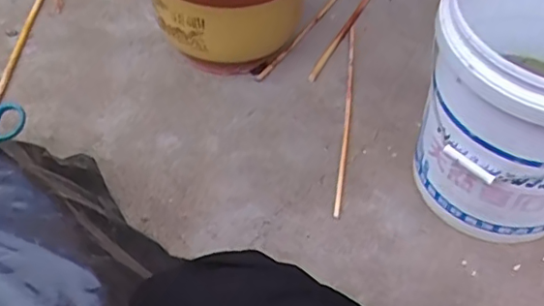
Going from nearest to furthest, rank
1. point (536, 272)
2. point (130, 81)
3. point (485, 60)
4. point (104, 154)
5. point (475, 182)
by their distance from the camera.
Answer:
point (485, 60)
point (475, 182)
point (536, 272)
point (104, 154)
point (130, 81)

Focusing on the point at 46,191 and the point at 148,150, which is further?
the point at 148,150

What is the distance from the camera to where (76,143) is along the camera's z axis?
106.9 cm

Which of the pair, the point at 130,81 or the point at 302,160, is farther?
the point at 130,81

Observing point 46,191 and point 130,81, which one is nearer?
point 46,191

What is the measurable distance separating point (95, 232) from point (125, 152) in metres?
0.38

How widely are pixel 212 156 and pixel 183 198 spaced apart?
92 millimetres

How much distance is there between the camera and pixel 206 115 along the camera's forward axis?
3.567 ft

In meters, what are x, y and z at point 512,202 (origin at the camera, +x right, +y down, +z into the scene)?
(0.354, 0.073, 0.841)

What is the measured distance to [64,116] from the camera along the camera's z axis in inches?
43.83

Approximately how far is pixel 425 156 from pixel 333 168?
16.5cm

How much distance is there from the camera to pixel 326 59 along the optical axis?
117.6 centimetres

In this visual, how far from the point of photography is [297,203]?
0.98 metres

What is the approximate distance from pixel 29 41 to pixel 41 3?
10.9 centimetres

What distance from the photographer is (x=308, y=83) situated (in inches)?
44.94

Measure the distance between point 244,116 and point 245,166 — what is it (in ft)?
0.42

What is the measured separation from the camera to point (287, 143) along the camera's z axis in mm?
1056

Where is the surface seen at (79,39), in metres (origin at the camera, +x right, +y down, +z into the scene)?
(-0.410, -0.243, 1.220)

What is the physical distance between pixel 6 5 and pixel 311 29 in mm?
690

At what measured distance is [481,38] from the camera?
65.4 cm

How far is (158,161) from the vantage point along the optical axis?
1.04 metres

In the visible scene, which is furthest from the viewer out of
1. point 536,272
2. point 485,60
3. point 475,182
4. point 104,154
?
point 104,154

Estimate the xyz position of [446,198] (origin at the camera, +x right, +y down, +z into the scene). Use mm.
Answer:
(280, 74, 916)
